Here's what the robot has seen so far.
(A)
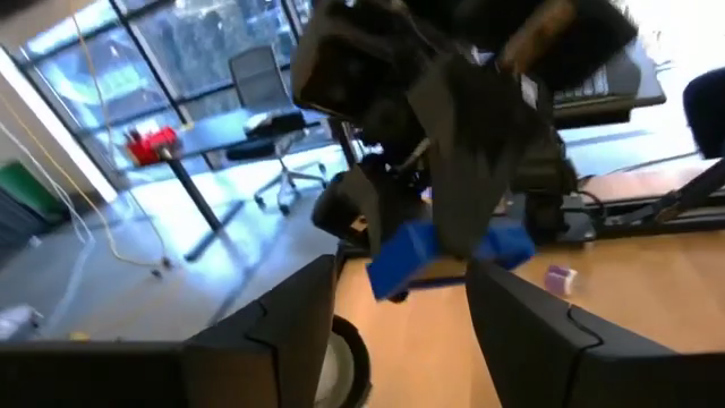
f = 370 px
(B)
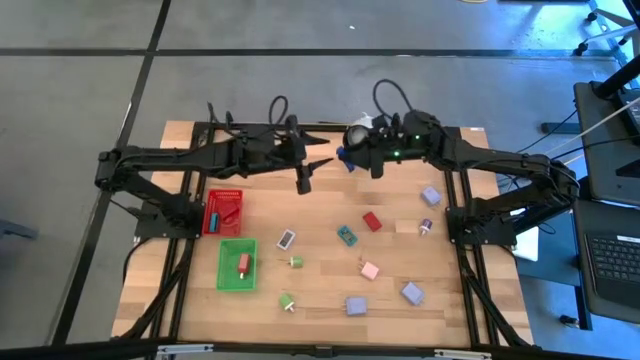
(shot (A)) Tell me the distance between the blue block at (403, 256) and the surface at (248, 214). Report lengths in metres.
3.25
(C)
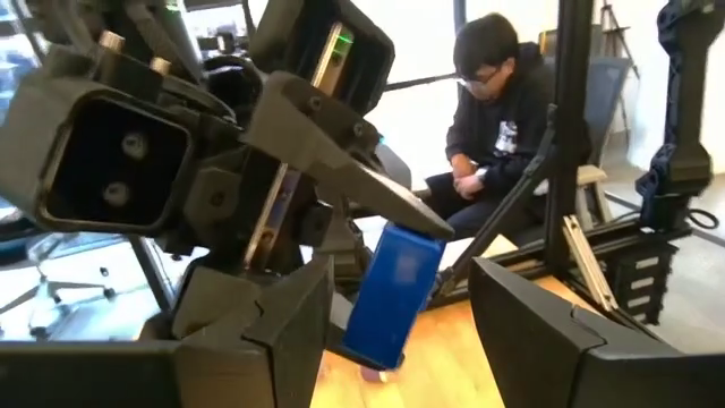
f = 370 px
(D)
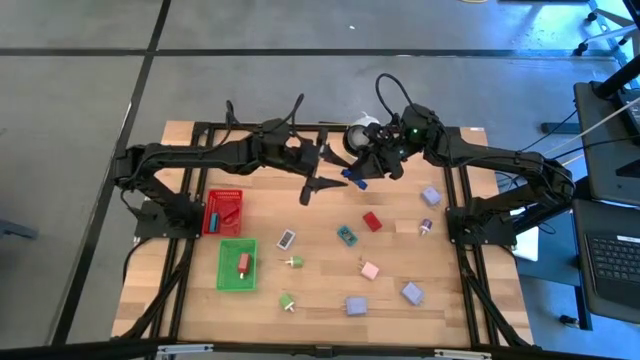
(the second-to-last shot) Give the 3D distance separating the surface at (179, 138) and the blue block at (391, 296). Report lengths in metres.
0.10
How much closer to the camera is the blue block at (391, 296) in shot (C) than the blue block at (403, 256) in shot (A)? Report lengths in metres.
0.04
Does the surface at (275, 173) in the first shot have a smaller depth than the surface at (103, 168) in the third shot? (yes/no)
no
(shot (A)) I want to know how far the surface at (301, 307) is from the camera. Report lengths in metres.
0.07
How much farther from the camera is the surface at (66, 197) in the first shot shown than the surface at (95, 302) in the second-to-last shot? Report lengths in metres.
1.99
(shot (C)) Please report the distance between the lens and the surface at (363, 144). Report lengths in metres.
0.16
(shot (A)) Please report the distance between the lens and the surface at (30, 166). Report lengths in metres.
4.26
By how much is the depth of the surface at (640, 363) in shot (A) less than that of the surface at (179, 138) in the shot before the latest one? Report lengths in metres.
0.10
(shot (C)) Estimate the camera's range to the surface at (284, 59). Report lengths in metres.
0.15
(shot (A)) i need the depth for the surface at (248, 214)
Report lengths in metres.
3.22
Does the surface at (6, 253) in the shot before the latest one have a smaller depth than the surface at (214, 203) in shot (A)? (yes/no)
yes
